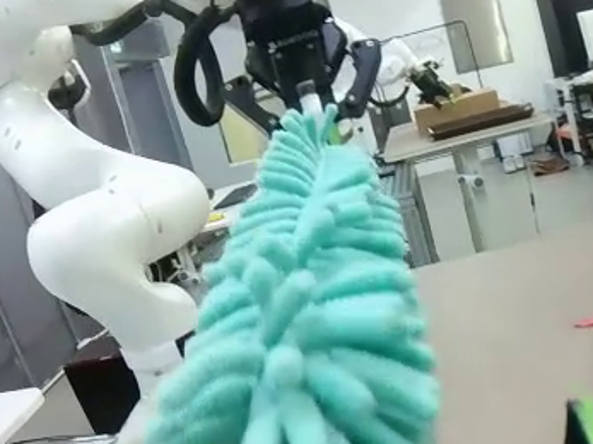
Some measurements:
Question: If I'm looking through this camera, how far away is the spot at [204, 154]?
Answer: Approximately 5917 mm.

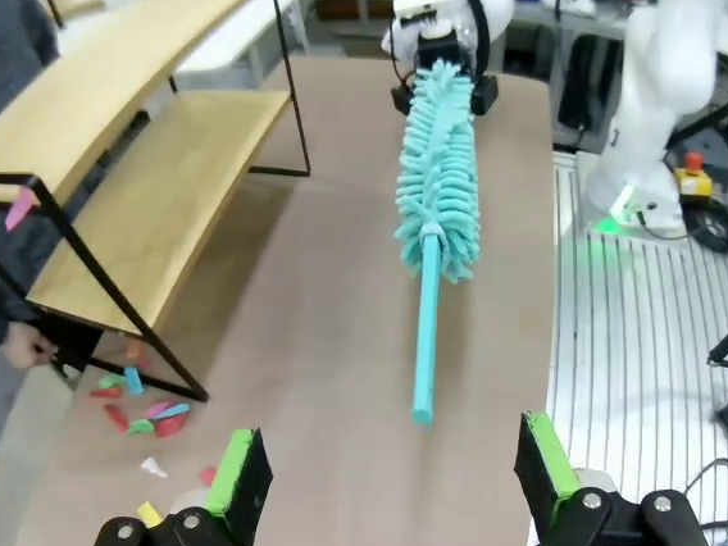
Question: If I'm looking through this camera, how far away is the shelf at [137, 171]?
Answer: Approximately 545 mm.

